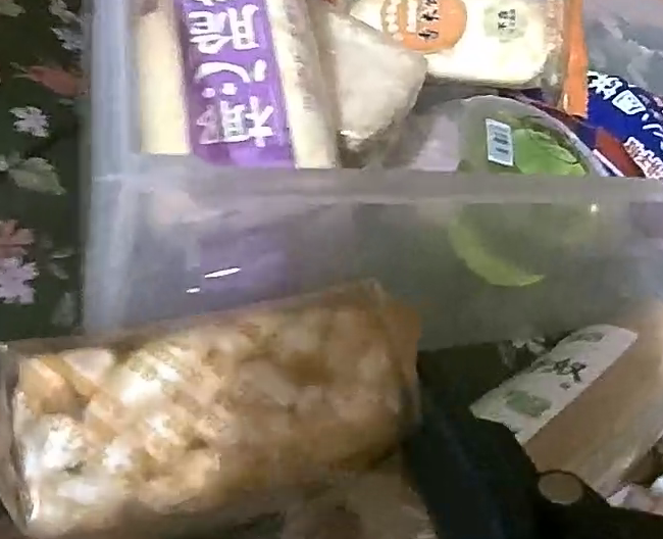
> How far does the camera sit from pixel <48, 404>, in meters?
0.085
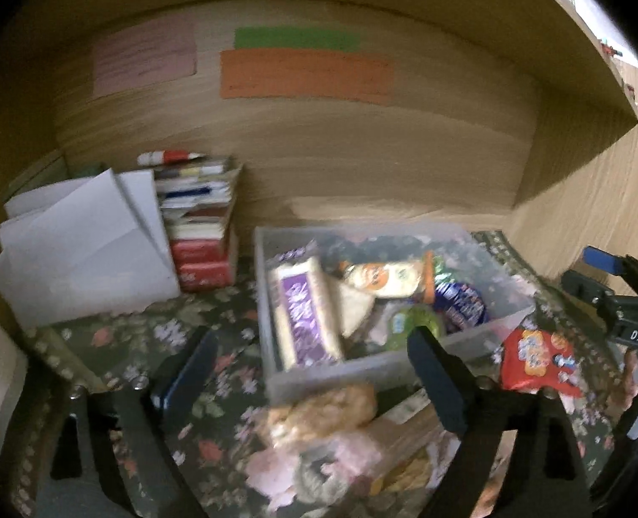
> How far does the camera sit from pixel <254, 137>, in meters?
0.278
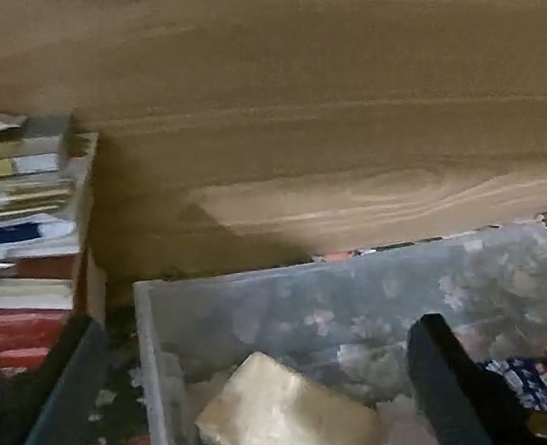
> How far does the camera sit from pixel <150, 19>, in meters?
0.256
